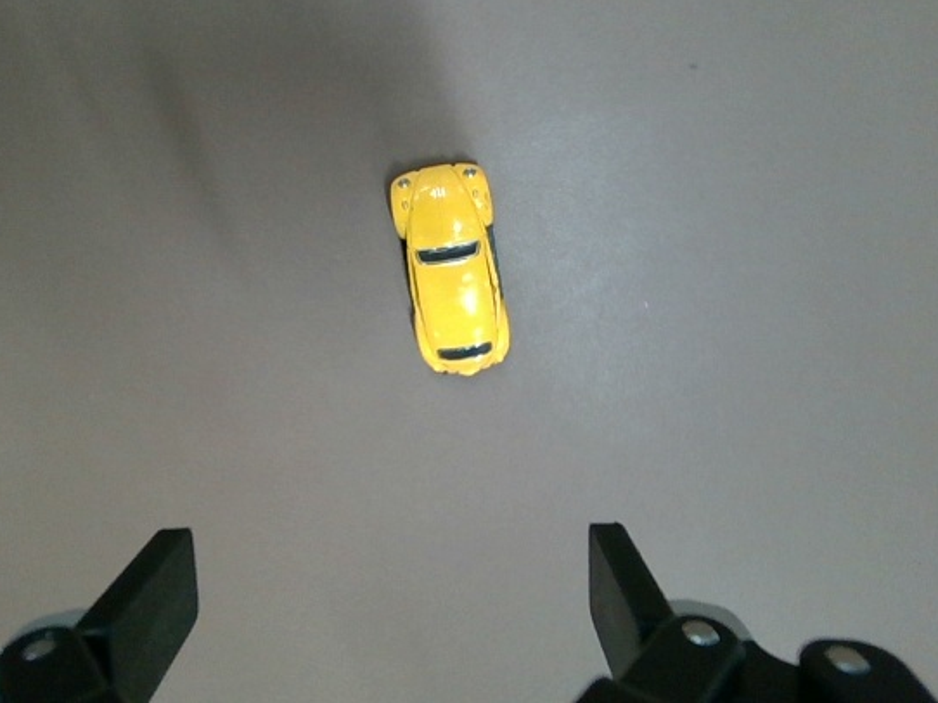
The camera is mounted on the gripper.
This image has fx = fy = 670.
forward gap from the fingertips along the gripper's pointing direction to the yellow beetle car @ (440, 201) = 5.6 inches
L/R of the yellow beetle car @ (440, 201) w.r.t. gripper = Right
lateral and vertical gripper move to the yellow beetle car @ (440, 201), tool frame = 0.5 inches to the right, then 3.3 inches up
